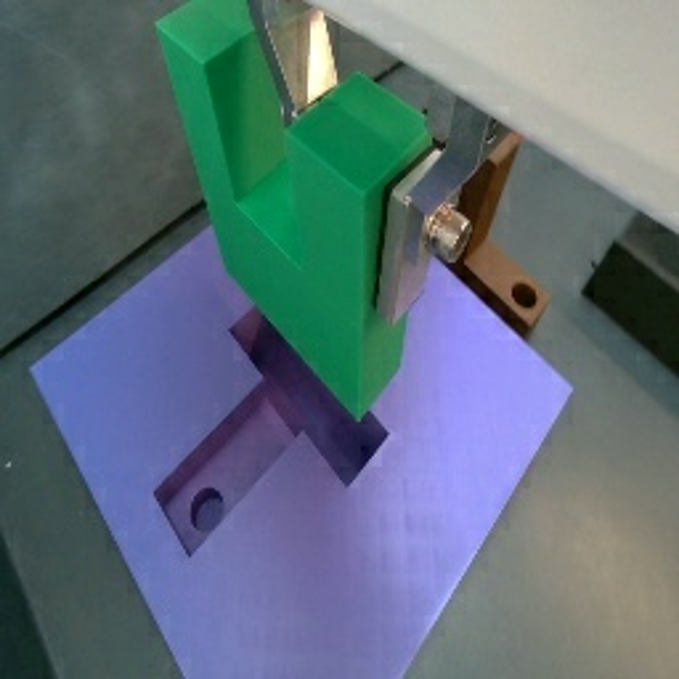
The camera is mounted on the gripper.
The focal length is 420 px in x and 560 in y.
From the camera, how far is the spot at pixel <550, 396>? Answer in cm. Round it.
From the viewpoint of this photo, the spot at pixel <550, 396> is 25 centimeters away.
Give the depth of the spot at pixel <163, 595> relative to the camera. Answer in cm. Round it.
The camera is separated from the spot at pixel <163, 595> by 19 centimeters.
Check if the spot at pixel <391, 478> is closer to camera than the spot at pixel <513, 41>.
No
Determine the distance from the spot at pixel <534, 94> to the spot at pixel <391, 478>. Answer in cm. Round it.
The distance of the spot at pixel <534, 94> from the spot at pixel <391, 478> is about 18 centimeters.
